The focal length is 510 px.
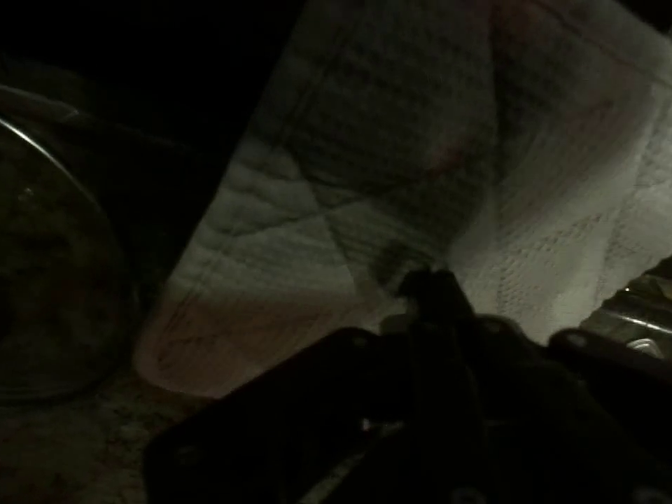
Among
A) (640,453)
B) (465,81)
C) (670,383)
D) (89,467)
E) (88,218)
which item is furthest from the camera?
(89,467)

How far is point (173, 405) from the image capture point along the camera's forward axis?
32.2 cm

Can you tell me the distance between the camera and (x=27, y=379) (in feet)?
0.988

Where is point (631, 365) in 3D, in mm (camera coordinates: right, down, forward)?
(64, 24, 111)

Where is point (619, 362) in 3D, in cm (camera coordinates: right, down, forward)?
(6.2, 2.4, 11.2)

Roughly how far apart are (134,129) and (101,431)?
0.212 m

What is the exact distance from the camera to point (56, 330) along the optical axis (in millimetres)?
283

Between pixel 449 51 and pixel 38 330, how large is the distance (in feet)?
0.859

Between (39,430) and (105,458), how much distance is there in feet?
0.152

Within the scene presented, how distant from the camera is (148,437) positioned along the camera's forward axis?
34.0 centimetres

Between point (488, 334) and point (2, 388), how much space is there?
30.3cm

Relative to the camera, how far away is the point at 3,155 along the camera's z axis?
233 millimetres

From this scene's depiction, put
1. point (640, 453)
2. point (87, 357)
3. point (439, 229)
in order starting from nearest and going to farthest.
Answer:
point (640, 453) < point (439, 229) < point (87, 357)

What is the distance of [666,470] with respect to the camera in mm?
74

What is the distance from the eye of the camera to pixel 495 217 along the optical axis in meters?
0.169

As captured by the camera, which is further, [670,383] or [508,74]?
[508,74]

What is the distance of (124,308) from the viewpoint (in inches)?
10.71

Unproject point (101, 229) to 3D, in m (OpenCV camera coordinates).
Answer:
(-0.114, -0.011, 0.249)

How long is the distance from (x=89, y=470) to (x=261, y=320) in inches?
10.40

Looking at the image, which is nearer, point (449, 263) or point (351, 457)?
point (351, 457)

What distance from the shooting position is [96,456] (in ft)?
1.154

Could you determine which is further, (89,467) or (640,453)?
(89,467)

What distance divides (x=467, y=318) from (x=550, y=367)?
0.034 m
